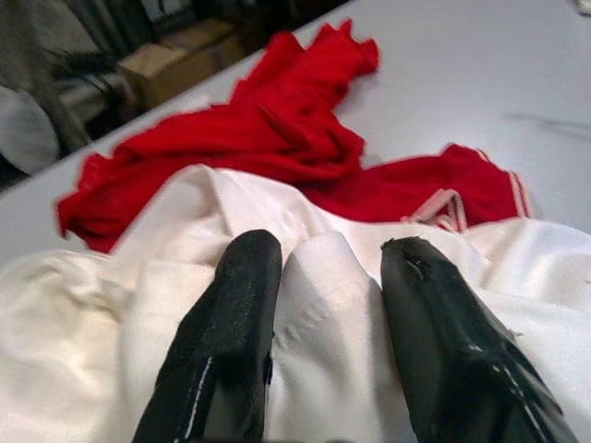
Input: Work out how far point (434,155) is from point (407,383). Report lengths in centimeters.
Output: 32.3
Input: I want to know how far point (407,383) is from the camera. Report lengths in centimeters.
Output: 7.0
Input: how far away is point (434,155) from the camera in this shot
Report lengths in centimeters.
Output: 35.9
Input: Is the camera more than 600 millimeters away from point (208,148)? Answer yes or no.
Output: no
